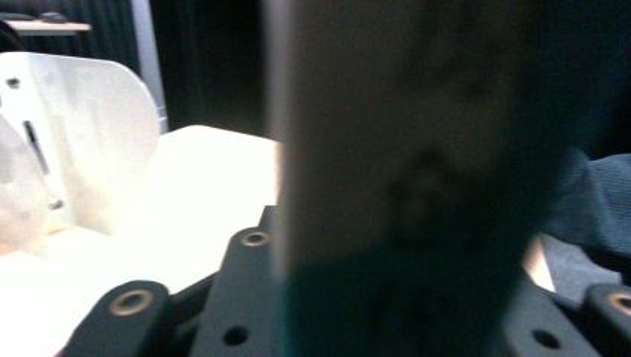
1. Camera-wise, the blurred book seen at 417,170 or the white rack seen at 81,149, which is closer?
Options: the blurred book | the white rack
the blurred book
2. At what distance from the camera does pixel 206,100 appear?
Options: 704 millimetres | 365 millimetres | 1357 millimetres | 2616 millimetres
1357 millimetres
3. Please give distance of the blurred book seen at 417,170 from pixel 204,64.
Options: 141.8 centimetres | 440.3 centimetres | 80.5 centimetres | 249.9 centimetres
141.8 centimetres
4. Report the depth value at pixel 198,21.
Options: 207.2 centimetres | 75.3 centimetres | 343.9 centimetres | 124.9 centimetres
124.9 centimetres
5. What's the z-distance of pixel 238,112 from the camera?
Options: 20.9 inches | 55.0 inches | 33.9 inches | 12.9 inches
55.0 inches
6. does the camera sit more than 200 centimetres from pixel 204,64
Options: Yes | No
No
